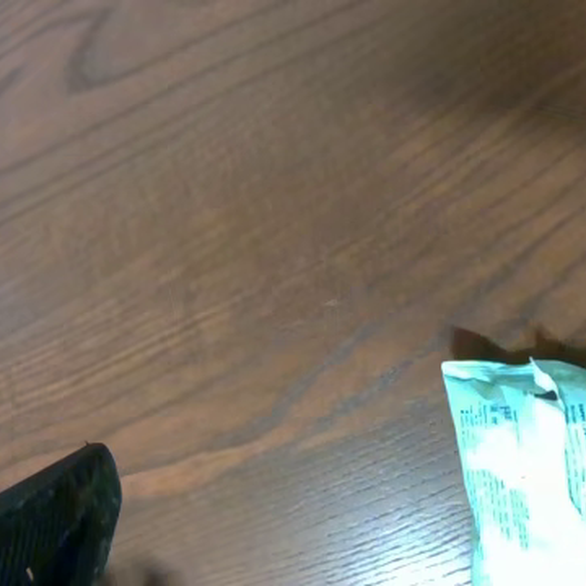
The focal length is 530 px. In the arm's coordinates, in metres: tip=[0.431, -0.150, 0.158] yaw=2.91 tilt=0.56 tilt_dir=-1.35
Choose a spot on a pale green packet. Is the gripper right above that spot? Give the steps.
Pale green packet: at (541, 415)
Spot straight below the gripper: (458, 393)
Gap right in the picture ≈ 0.036 m
Gap up in the picture ≈ -0.007 m
Picture right, in the arm's axes = (cos(yaw), sin(yaw)) = (cos(2.91), sin(2.91)) = (-0.973, 0.230)
Picture up, in the arm's axes = (-sin(yaw), cos(yaw)) = (-0.230, -0.973)
Move = gap right * picture right + gap up * picture up = 0.036 * (-0.973, 0.230) + (-0.007) * (-0.230, -0.973) = (-0.033, 0.015) m
Target = tip + move = (0.431, -0.150) + (-0.033, 0.015) = (0.398, -0.135) m
Length of the move = sqrt((-0.033)^2 + 0.015^2) = 0.036 m
Lined up (within 0.02 m)? 0.036 >= 0.02, so no
